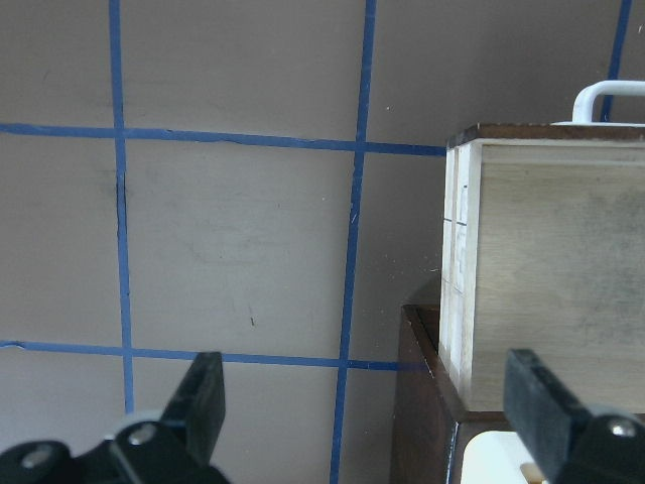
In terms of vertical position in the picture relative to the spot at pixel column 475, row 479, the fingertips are further up.
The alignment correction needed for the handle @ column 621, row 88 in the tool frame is 18.7 centimetres to the right and 10.8 centimetres up.
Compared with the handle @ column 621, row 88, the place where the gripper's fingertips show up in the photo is lower.
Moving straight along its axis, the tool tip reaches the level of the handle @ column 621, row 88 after 19.8 centimetres.
